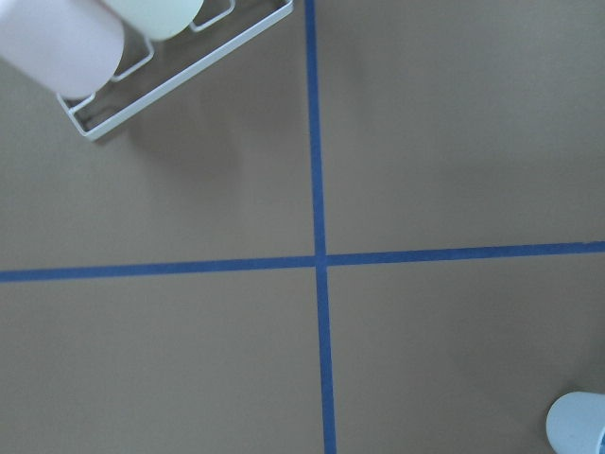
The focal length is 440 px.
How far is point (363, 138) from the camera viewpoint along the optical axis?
0.404 m

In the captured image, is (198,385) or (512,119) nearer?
(198,385)

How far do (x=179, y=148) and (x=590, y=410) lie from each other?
403 mm

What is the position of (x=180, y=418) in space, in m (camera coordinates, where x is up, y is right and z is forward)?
(-0.160, -0.104, 0.372)

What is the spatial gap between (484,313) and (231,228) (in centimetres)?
23.4

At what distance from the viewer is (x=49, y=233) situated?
0.394m

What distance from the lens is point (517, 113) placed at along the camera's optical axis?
40.6cm

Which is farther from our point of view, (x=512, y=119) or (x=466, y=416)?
(x=512, y=119)

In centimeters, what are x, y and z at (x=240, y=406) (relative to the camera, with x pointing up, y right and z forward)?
(-15.0, -5.3, 37.3)

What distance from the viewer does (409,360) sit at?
37.6 cm

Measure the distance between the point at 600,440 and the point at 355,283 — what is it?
20.7 centimetres

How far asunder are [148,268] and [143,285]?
0.051 feet

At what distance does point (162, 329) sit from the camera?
38.2 cm

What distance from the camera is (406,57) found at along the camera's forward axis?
0.414 m

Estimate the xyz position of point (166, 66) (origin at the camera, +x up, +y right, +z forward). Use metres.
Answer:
(0.152, -0.127, 0.411)

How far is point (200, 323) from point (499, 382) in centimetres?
26.1

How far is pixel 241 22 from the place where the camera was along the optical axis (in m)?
0.414

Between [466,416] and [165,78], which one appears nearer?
[466,416]

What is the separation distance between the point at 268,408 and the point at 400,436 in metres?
0.113

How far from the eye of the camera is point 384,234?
1.284ft

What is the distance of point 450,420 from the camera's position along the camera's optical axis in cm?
37.0
